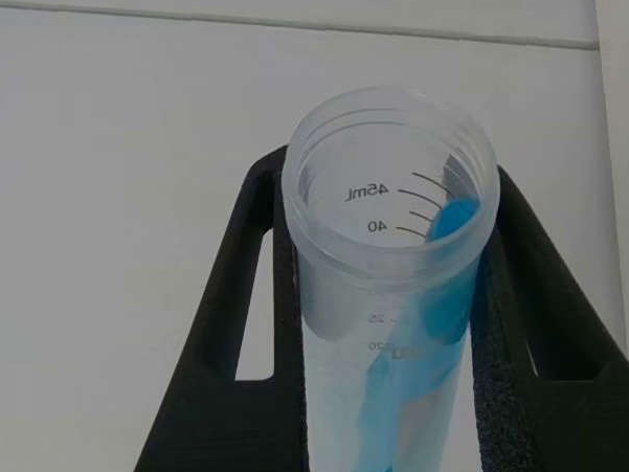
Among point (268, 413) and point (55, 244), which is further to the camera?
point (55, 244)

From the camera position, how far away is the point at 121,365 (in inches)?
13.52

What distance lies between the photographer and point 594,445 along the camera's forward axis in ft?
0.230

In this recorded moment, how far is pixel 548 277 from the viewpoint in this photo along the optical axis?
9.4 centimetres

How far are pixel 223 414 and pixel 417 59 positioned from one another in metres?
0.351

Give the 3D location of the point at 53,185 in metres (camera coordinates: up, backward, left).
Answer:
(0.027, -0.361, 0.139)

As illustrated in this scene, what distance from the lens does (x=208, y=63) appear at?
385 mm

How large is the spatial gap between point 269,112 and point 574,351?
0.314 meters

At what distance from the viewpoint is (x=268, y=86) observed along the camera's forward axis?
15.16 inches

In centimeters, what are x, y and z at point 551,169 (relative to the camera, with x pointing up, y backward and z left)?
(3.9, -38.6, -13.6)

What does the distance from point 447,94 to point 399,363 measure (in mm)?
305

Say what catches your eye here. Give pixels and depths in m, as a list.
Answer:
- tube (389, 285): 0.100 m

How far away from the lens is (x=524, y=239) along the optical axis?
0.102 metres

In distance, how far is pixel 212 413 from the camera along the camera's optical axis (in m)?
0.076

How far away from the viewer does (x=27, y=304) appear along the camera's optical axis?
1.135ft

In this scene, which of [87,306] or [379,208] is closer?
[379,208]

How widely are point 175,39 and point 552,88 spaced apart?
0.739 ft

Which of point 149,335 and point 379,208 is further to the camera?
point 149,335
